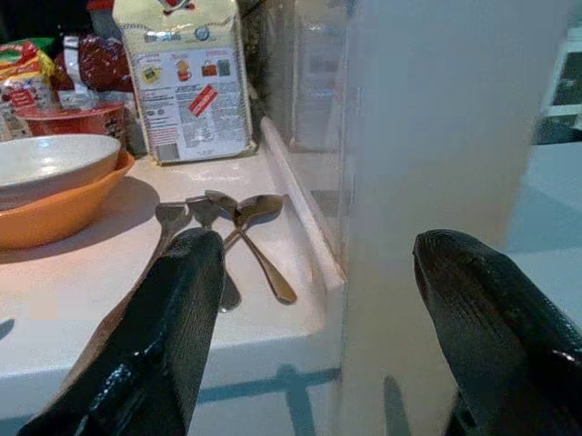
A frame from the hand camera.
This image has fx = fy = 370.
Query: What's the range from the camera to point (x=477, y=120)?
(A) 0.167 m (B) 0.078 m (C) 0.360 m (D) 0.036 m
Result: (A) 0.167 m
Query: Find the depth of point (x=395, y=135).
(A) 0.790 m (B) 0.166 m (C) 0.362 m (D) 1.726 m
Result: (B) 0.166 m
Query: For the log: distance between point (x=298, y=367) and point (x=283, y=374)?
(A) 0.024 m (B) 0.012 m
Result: (B) 0.012 m
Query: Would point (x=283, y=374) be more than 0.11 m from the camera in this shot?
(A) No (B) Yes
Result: (B) Yes
